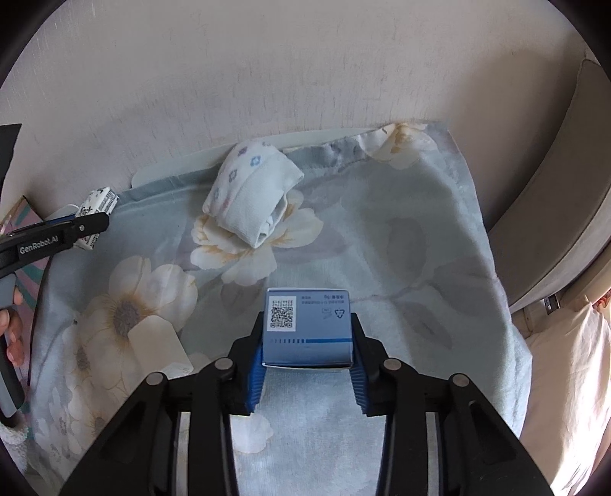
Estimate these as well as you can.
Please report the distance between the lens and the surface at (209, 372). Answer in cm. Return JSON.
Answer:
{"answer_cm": 6.6}
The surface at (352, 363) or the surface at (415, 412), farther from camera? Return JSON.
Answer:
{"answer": "surface at (352, 363)"}
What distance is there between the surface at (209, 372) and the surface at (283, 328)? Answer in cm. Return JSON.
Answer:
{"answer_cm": 3.3}
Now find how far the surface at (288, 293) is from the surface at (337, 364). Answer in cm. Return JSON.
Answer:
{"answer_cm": 3.4}
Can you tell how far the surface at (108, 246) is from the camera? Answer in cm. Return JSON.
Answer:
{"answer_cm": 15.1}
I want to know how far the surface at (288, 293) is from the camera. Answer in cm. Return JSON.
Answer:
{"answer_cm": 9.3}
